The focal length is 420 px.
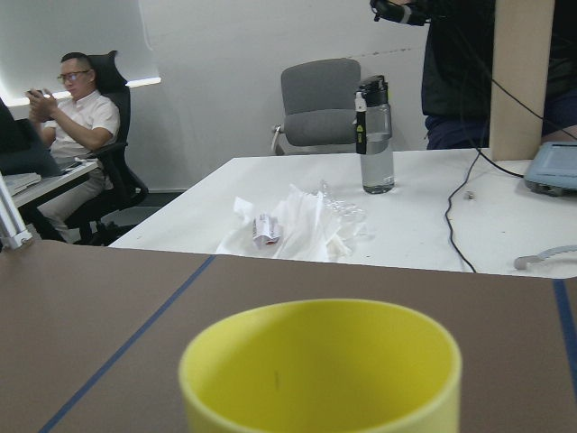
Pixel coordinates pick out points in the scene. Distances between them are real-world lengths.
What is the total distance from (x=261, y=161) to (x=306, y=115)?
109.4 centimetres

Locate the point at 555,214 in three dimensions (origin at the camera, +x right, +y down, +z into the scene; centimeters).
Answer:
(45.6, -0.8, 71.5)

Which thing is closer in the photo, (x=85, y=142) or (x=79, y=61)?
(x=85, y=142)

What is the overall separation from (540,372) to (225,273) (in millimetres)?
349

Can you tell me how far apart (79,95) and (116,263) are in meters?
2.101

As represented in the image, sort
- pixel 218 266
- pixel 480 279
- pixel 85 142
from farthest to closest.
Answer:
1. pixel 85 142
2. pixel 218 266
3. pixel 480 279

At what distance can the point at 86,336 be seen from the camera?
466 mm

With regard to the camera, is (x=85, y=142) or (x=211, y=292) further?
(x=85, y=142)

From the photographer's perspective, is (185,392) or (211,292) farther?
(211,292)

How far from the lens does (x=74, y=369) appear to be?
420 millimetres

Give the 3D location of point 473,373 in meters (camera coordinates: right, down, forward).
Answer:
(0.146, 0.122, 0.330)

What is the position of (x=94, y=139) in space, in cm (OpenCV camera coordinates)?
(-99.3, -40.6, 213.9)

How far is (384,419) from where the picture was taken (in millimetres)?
137

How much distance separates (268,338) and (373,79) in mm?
776

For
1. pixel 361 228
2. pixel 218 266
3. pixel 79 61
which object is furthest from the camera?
pixel 79 61

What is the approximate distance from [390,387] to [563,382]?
0.822ft

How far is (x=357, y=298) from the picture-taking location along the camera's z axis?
0.443 m

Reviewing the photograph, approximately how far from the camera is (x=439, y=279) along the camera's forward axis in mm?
446

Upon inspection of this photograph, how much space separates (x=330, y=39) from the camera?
222.5cm

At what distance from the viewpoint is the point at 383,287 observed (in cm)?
45.1

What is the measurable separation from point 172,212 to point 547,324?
82.4cm

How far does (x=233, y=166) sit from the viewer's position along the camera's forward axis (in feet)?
4.114

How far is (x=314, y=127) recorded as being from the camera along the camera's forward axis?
2.235 metres
